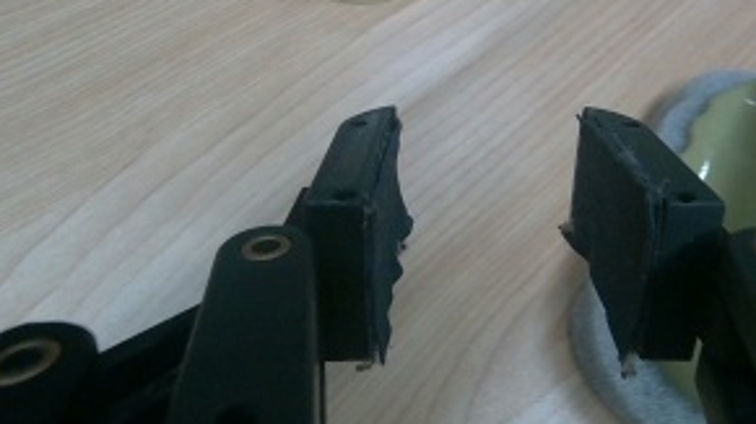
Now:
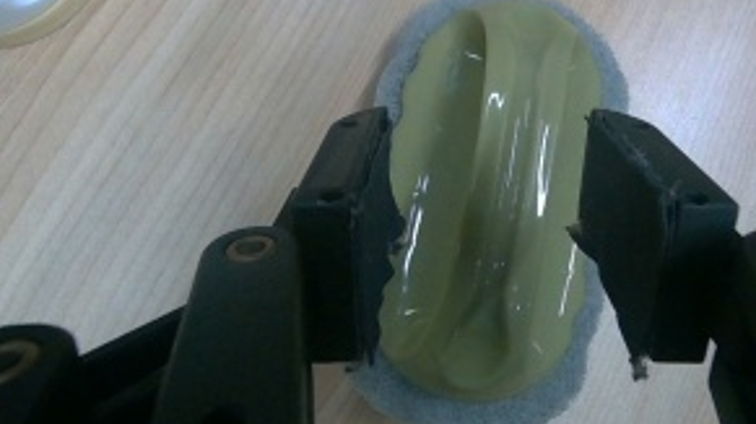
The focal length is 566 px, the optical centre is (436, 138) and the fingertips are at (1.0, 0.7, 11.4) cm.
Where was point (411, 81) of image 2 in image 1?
[702, 121]
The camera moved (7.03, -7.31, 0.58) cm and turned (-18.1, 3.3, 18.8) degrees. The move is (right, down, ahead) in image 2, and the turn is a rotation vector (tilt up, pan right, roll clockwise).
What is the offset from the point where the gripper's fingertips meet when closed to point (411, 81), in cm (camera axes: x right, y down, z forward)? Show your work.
In image 1: (702, 121)
Lens distortion: small
Without the rotation = (702, 121) rotated by (18.1, -3.3, -18.8) degrees = (633, -148)
Disparity in y = -148 - 81 = -229 px
Pixels from centre = -148 - 138 = -286 px
Depth = (focal length * move down - pixels from centre * move ahead) / disparity = (566 * (-7.31) - (-286) * 0.58) / (-229) = (-4137.46 - (-165.88)) / (-229) = -3971.58 / (-229) = 17.3 cm
Right of the camera = (x - centre x) * depth / focal length = (411 - 436) * 17.3 / 566 = -0.8 cm
Down from the camera = (y - centre y) * depth / focal length = (81 - 138) * 17.3 / 566 = -1.7 cm
Offset = (right, down, depth) - fingertips = (-0.8, -1.7, 17.3) - (1.0, 0.7, 11.4) = (-1.8, -2.4, 5.9) cm
Between the fingers? no
